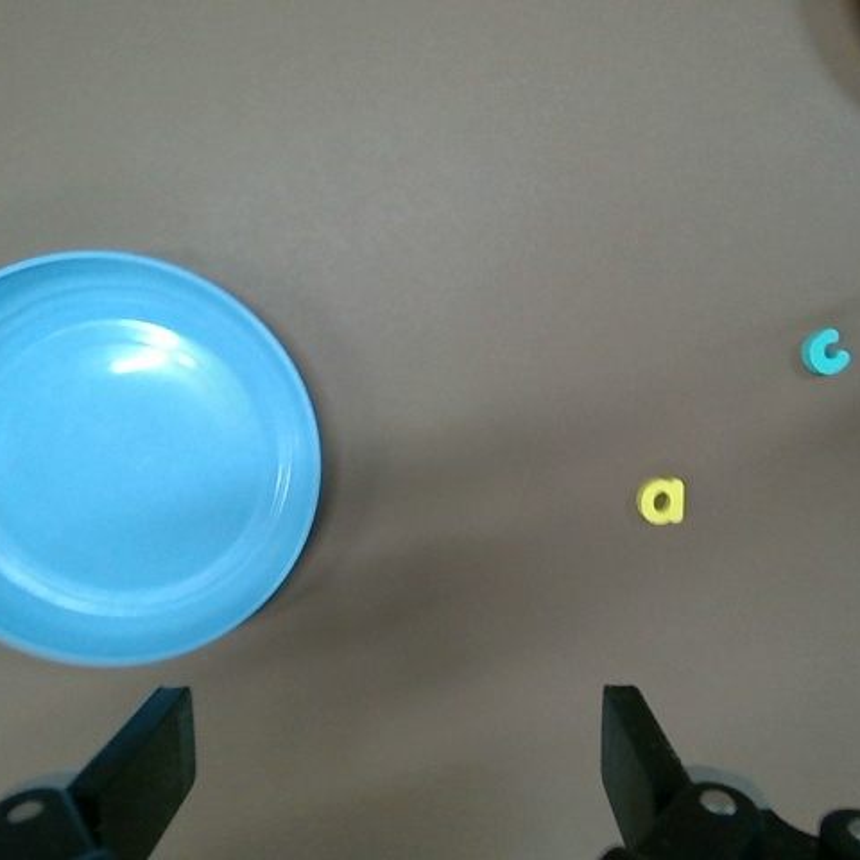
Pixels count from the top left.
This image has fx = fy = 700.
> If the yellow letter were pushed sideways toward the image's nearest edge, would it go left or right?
right
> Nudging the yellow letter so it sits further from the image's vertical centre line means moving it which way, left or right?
right
